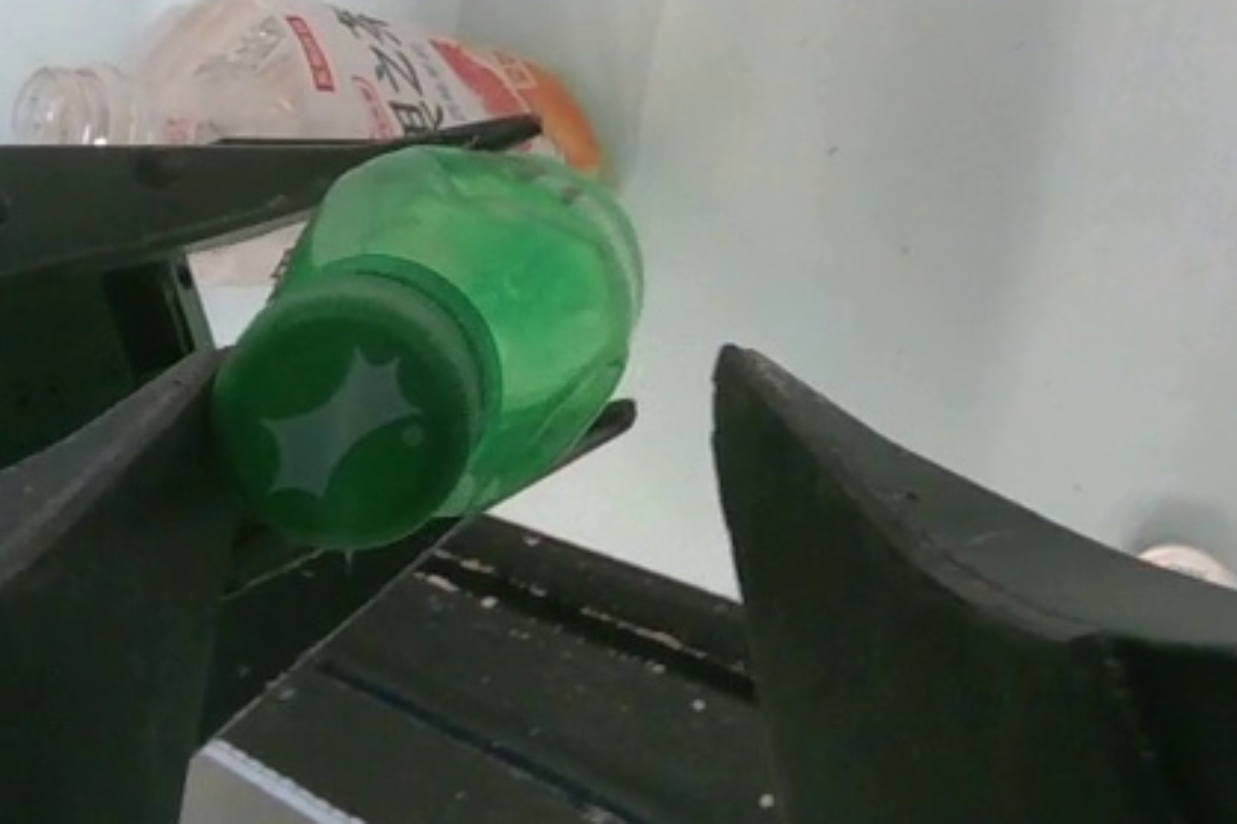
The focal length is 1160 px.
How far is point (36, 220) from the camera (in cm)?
18.5
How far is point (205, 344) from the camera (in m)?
0.254
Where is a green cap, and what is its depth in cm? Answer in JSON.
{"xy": [349, 394], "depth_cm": 12.2}
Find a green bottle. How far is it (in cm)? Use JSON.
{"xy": [435, 349], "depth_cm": 12.2}
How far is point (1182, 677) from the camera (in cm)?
5.0
